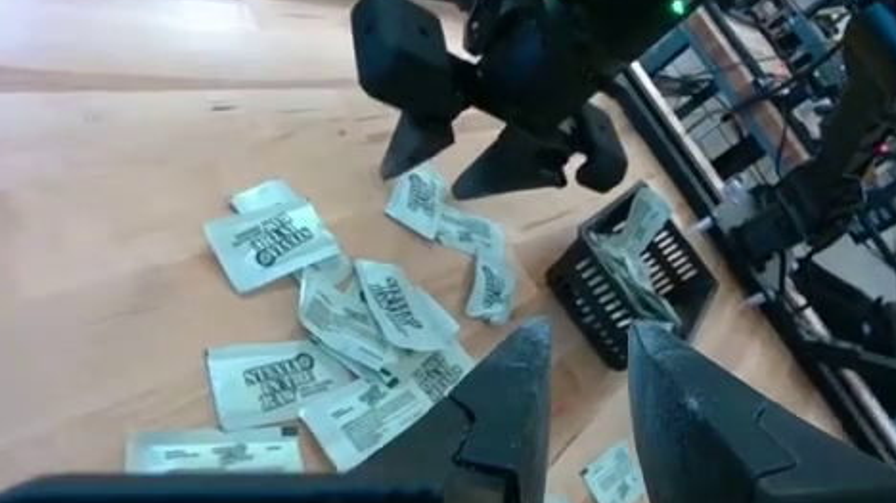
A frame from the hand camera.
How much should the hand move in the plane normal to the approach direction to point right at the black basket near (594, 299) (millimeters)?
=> You'd move 26mm to the right and 127mm down.
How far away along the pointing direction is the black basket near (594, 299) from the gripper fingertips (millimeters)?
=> I'd say 296mm.
